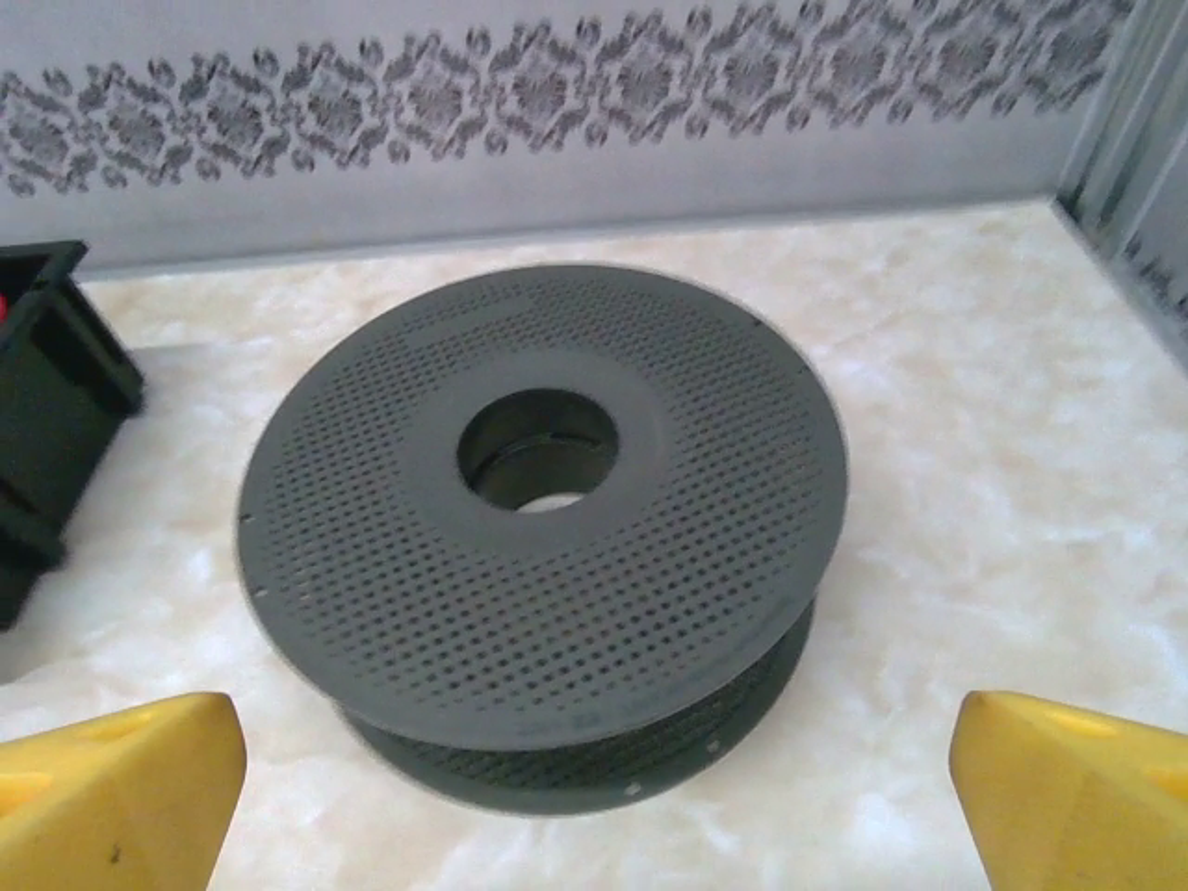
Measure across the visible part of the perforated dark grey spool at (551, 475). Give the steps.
Real size ~ 20.2 cm
Opposite edges: (450, 791), (617, 270)
Size in the image = sqrt((617 - 450)**2 + (791 - 270)**2) = 547 px
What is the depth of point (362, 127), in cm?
42.7
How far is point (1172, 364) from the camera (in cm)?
33.4
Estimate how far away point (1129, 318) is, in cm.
35.6
